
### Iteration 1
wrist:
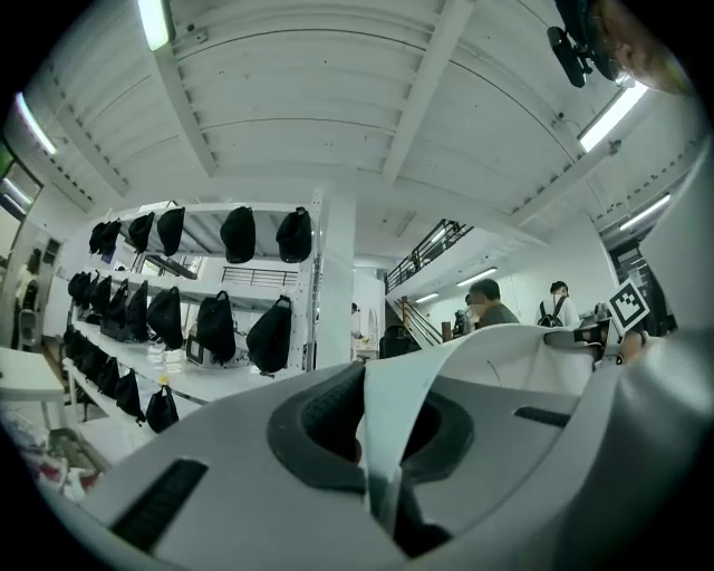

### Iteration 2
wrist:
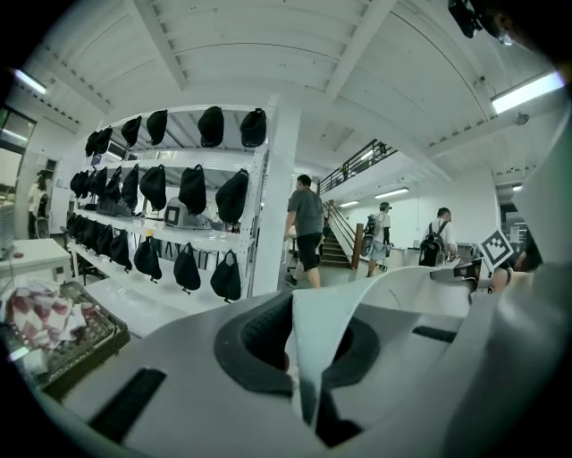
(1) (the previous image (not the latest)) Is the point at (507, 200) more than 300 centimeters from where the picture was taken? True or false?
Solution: false
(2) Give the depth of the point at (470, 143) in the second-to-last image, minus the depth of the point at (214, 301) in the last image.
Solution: 36.9 centimeters
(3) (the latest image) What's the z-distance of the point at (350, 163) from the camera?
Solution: 450.7 centimeters
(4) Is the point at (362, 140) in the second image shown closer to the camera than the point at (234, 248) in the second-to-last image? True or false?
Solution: false
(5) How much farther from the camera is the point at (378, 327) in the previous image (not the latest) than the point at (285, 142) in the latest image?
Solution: 192.0 centimeters
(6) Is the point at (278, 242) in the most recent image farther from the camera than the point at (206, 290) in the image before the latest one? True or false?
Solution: true
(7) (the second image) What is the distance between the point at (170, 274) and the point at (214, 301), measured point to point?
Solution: 54.1 centimeters
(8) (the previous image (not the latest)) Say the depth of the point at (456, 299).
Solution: 451.4 centimeters
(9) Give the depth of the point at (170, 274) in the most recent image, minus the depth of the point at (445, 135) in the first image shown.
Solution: -19.9 centimeters
